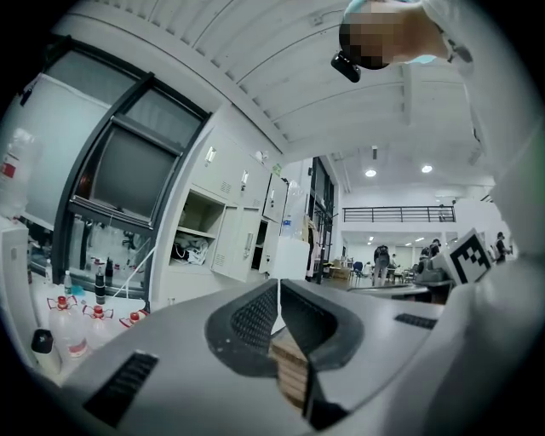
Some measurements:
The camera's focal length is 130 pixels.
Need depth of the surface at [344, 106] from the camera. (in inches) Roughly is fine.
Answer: 46 in.
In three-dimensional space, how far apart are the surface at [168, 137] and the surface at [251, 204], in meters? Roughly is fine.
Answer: 1.31 m.
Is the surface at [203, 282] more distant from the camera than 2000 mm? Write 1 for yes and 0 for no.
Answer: 0
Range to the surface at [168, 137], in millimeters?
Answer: 1072 mm.
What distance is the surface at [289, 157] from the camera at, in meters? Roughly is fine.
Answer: 2.08 m.
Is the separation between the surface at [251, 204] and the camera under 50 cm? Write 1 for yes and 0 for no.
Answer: 0
